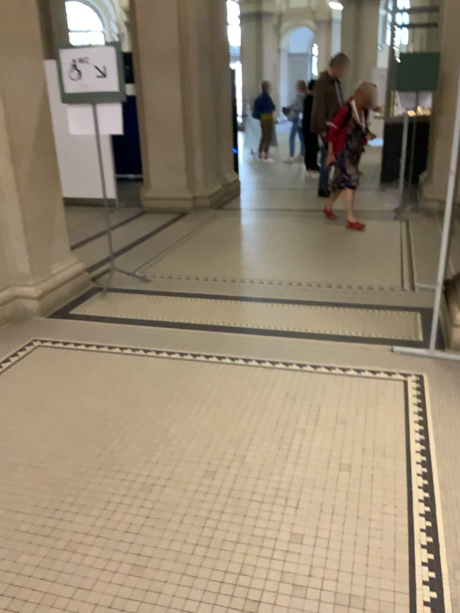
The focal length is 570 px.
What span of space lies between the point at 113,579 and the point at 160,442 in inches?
30.4

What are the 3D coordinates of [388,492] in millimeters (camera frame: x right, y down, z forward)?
(607, 714, 2178)

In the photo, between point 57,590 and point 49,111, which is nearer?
point 57,590

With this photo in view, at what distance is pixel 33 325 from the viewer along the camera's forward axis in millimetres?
3907

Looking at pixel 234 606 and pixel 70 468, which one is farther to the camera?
pixel 70 468

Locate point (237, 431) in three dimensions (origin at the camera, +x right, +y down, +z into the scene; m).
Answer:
(0.03, 0.57, 2.60)

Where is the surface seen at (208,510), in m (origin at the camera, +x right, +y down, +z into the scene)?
(-0.08, 0.76, 2.11)

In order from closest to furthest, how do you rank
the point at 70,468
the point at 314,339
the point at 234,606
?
the point at 234,606 → the point at 70,468 → the point at 314,339

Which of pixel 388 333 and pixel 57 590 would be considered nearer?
pixel 57 590

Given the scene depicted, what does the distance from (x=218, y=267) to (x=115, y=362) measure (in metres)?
1.85

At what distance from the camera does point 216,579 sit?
181 cm

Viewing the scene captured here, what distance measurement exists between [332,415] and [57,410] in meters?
1.35

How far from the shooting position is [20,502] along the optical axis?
2.18 metres

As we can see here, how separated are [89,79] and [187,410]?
8.81 feet

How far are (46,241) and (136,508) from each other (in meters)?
2.64

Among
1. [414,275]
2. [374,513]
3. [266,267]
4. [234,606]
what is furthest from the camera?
[266,267]

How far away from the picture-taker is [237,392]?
9.73 ft

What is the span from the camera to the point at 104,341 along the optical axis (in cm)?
362

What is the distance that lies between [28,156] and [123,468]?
2524mm

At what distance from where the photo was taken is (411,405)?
2.77 m

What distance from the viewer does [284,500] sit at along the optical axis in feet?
7.07

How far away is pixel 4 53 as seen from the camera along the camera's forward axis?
369 cm

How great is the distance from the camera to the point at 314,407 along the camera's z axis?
2.79m
